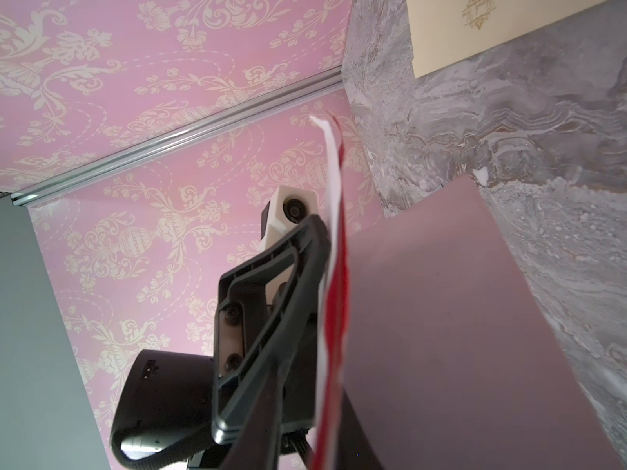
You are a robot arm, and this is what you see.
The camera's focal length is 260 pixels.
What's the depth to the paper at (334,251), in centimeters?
9 centimeters.
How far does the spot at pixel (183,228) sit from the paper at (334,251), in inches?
28 inches
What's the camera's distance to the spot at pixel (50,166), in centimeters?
About 63 centimeters.
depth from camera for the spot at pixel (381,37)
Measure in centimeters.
The spot at pixel (381,37) sits about 38 centimeters away.
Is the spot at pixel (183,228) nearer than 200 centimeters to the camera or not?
Yes
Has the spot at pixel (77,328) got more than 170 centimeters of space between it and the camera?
No
